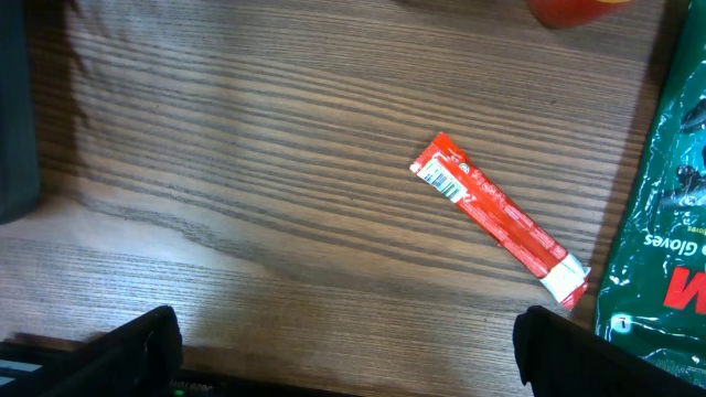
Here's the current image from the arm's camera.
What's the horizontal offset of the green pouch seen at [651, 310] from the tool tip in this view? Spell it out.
twenty-one centimetres to the right

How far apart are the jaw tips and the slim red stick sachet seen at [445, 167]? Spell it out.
seventeen centimetres

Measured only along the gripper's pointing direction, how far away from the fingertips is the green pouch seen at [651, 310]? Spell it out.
twelve centimetres

